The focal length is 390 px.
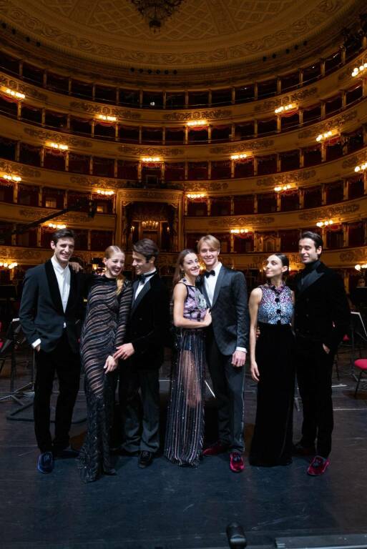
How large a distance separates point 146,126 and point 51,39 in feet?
24.4

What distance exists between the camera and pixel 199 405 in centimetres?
341

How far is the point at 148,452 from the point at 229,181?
936 inches

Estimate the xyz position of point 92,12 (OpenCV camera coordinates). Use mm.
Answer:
(-5189, -14974, 22344)

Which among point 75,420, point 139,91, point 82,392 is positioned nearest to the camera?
point 75,420

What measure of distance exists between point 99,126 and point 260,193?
12.0 metres

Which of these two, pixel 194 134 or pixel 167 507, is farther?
pixel 194 134

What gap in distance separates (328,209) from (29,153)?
1840 centimetres

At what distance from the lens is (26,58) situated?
23344mm

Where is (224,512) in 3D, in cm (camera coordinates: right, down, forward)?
(27, 157, 258)

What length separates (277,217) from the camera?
24.4 m

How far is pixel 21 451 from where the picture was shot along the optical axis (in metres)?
3.62

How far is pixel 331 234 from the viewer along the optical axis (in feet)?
75.6

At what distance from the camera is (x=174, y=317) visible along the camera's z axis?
3.35 m

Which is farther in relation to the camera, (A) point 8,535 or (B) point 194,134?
(B) point 194,134

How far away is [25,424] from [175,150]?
79.3 feet

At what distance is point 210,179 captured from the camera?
2581 cm

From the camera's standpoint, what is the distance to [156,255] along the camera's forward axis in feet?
11.1

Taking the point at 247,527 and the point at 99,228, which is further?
the point at 99,228

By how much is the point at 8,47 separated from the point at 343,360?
24474mm

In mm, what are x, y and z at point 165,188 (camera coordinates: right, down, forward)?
(-1154, -5560, 25234)

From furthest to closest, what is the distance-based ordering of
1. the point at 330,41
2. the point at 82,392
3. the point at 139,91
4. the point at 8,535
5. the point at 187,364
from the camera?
1. the point at 139,91
2. the point at 330,41
3. the point at 82,392
4. the point at 187,364
5. the point at 8,535

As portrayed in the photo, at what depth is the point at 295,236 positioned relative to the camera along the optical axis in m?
24.1
